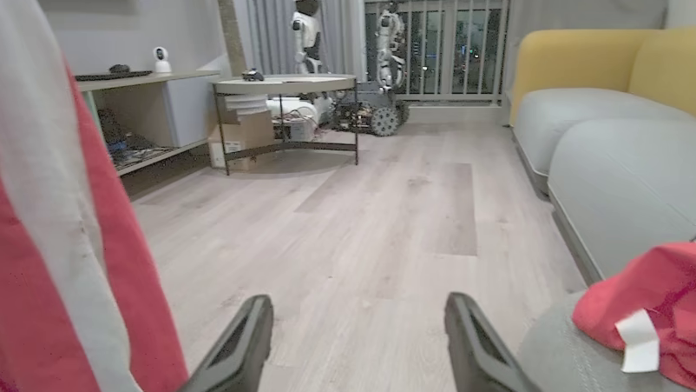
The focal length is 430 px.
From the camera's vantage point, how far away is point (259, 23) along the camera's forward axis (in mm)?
3880

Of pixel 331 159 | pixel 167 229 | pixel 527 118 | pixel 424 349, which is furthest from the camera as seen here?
pixel 331 159

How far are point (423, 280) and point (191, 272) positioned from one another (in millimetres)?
712

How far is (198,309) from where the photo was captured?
3.725ft

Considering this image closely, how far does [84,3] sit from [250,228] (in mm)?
1618

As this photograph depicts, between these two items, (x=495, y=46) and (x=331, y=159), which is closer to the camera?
(x=331, y=159)

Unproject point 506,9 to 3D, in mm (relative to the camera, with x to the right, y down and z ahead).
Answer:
(1308, -1527, 3700)

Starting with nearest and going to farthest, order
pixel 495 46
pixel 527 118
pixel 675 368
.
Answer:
1. pixel 675 368
2. pixel 527 118
3. pixel 495 46

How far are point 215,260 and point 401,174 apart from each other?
1.218 meters

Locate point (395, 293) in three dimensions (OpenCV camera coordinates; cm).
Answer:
(13.2, 27.1, 117.9)

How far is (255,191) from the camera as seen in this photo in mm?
2136

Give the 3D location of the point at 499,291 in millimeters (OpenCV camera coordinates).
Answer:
(417, 264, 1166)

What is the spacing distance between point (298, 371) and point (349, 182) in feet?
4.678

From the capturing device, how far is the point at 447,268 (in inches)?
51.29

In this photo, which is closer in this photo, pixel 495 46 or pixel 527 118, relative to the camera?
pixel 527 118

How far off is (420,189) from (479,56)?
2305 mm

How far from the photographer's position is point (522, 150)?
2392 mm

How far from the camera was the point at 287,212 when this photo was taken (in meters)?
1.822

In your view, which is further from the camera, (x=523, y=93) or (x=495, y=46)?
(x=495, y=46)

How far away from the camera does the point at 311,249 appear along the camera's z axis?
146.4cm

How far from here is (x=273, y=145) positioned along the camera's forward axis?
2593 millimetres

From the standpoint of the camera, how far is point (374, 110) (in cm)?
341.9

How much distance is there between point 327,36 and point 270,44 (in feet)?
1.642
